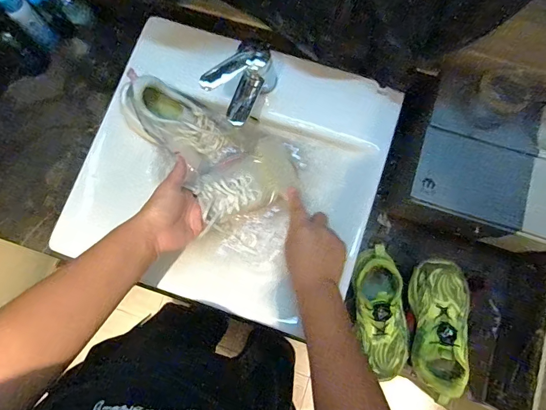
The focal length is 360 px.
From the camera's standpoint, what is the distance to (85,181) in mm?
562

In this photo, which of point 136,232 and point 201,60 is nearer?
point 136,232

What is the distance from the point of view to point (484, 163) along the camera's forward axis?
548mm

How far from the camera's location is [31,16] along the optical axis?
656 millimetres

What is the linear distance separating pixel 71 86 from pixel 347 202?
0.591 meters

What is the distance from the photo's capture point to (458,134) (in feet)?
1.808

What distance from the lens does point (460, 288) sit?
55.7cm

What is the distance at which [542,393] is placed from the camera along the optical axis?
50.8 cm

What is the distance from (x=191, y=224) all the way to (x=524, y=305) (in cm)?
55.0

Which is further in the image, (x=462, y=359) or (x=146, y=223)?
(x=462, y=359)

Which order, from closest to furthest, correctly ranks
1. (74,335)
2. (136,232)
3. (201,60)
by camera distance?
1. (74,335)
2. (136,232)
3. (201,60)

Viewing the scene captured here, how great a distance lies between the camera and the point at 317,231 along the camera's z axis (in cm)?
49.4

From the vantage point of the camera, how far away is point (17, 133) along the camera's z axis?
704mm

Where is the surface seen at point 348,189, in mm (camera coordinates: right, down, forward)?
(120, -24, 571)

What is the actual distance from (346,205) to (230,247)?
196 millimetres

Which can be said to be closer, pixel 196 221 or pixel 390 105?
pixel 196 221

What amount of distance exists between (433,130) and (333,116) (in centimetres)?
15.6

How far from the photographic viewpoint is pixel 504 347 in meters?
0.594

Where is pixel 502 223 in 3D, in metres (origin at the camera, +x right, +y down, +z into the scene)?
(0.336, 0.027, 0.524)

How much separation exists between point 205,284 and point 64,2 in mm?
564

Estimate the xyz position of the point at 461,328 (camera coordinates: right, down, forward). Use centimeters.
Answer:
(29.6, 19.4, 56.1)

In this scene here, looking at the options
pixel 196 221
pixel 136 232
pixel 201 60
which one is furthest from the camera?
pixel 201 60

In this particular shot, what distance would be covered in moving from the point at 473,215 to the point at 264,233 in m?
0.317
